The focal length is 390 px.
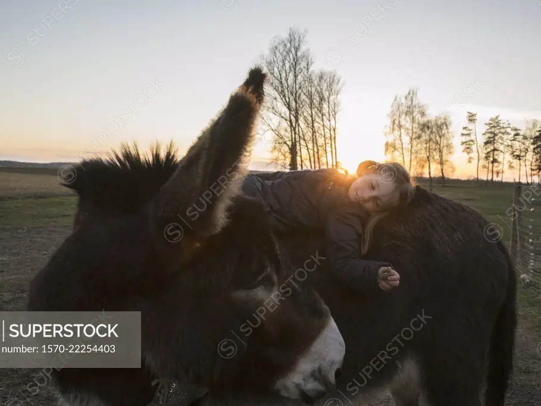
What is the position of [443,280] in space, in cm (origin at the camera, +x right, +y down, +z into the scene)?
(128, 57, 286)

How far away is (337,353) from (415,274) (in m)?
1.02

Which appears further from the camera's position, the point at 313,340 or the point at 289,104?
the point at 289,104

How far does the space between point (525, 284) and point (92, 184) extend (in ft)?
35.7

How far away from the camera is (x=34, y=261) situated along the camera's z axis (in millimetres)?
10335

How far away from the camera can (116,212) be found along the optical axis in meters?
2.39

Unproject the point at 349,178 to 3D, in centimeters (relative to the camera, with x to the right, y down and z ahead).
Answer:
(62, -19, 307)

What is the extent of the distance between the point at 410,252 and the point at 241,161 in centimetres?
162

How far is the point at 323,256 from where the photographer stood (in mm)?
2839

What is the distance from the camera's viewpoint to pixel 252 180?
9.33 ft

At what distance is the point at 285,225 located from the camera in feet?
9.22

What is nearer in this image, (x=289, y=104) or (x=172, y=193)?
(x=172, y=193)

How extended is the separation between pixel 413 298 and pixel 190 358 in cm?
163

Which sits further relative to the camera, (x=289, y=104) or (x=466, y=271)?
(x=289, y=104)

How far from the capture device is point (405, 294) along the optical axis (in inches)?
110

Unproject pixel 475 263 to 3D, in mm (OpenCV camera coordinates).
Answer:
(1556, 459, 2928)

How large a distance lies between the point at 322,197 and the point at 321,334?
109 cm

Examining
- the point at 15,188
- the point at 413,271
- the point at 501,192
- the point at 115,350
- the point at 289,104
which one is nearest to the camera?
the point at 115,350

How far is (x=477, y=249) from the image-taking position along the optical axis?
9.73ft

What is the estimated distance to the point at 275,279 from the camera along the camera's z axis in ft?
7.30

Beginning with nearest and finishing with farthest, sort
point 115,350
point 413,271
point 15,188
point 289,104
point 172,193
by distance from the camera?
point 172,193, point 115,350, point 413,271, point 289,104, point 15,188

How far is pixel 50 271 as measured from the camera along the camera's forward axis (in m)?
2.27

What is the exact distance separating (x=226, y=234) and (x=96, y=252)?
2.49 feet
